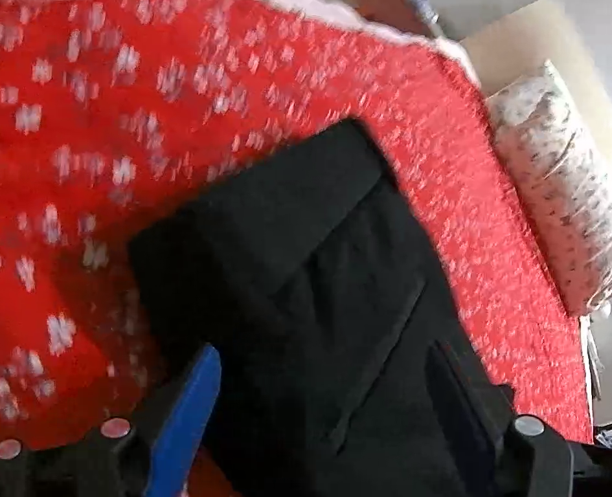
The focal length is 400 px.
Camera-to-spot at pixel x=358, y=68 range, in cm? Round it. 45
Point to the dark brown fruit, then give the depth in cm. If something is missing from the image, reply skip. skip
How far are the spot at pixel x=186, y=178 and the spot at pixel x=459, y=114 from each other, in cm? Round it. 90
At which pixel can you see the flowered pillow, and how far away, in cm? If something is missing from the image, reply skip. x=565, y=197, 107 cm
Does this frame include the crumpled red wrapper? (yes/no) No.
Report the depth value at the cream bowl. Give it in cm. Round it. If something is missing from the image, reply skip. skip
